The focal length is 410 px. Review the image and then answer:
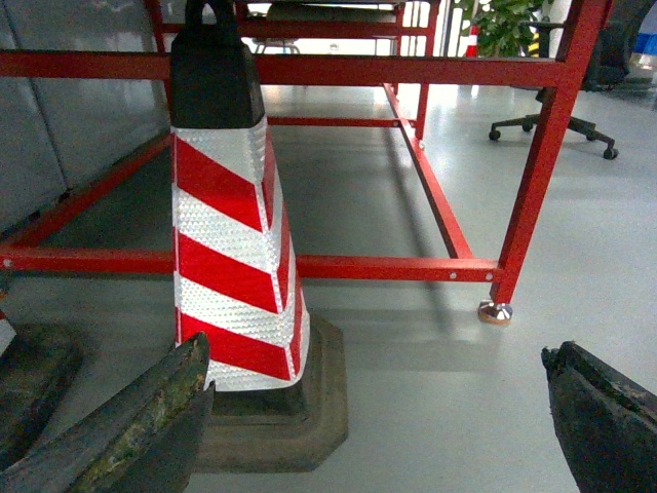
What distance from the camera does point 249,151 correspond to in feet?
1.730

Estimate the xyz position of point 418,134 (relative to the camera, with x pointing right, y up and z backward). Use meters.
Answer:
(0.418, 0.613, -2.082)

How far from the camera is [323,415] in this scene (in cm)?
72.9

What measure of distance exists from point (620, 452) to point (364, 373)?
804 mm

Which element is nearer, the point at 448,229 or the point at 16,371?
the point at 16,371

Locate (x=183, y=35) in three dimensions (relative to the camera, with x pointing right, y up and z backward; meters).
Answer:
(-0.183, 0.264, -0.490)

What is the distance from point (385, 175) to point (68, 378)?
1397 mm

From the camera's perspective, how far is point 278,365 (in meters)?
0.662

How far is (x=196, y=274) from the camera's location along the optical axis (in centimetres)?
59.0

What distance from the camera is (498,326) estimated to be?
3.210 feet

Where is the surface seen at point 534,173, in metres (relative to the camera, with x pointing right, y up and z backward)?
(0.383, 0.158, -0.791)

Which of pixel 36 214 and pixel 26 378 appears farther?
pixel 36 214

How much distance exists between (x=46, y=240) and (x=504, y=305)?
1361 mm

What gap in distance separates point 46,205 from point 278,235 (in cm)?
110.0

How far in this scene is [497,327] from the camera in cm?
97.5

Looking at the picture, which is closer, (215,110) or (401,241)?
(215,110)

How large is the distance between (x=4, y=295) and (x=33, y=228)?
184mm

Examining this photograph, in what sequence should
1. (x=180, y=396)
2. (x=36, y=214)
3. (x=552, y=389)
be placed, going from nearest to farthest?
(x=180, y=396), (x=552, y=389), (x=36, y=214)

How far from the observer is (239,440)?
68.3cm

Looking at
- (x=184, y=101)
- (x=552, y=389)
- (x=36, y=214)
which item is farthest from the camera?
(x=36, y=214)

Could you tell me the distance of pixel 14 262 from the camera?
0.949 metres

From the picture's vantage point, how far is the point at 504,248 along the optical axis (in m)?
0.912

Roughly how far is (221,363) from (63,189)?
3.555ft
